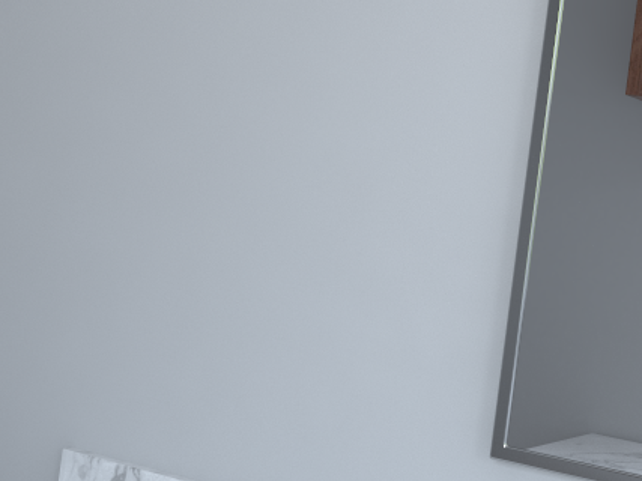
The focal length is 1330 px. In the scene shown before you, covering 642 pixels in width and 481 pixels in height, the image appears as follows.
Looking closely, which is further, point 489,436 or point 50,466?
point 50,466

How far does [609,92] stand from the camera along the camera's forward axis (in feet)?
4.54

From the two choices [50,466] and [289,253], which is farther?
[50,466]

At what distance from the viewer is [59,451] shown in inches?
72.0

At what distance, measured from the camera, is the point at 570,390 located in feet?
4.59

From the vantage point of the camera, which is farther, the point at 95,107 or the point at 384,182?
the point at 95,107

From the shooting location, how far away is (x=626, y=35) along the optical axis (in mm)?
1376

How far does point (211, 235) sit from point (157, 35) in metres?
0.28

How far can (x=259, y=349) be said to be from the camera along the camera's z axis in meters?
1.66

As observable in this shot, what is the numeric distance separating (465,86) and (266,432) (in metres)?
0.49

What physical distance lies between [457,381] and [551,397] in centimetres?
13

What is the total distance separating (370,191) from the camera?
1575 mm

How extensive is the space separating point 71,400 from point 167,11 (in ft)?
1.73

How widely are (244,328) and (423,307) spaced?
254mm

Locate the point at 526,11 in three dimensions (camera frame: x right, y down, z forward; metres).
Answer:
(0.23, -0.26, 1.47)

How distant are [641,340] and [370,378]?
0.35m

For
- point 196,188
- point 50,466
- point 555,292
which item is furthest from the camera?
point 50,466

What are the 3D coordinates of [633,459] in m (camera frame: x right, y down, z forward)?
(0.32, 0.23, 1.36)

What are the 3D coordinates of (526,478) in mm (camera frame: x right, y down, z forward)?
(224, 260, 1450)

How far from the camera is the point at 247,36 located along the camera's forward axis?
1685 mm

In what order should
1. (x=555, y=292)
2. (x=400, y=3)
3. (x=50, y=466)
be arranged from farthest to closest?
(x=50, y=466)
(x=400, y=3)
(x=555, y=292)

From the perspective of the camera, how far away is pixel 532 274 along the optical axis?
143 cm

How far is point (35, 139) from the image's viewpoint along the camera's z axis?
1.88 m
